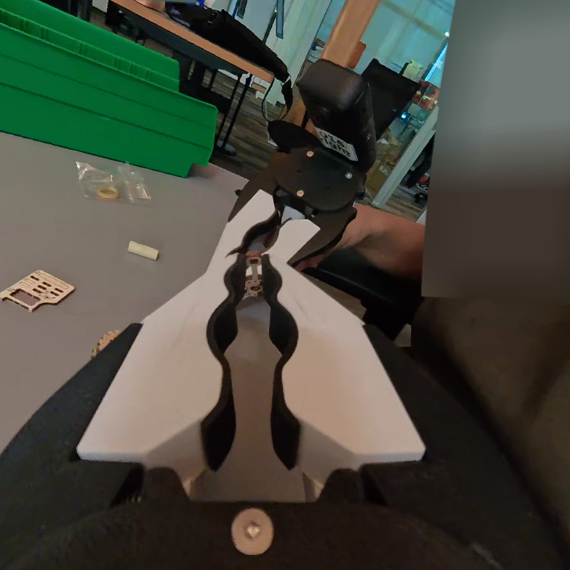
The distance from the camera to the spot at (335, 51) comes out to two hundred forty-six centimetres.
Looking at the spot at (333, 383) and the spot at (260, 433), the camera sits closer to the spot at (333, 383).
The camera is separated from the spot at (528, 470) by eighteen centimetres.
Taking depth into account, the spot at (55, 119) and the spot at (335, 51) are two hundred fifty-eight centimetres apart.
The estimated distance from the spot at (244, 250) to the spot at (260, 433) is fourteen centimetres.
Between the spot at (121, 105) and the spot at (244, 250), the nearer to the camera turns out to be the spot at (244, 250).
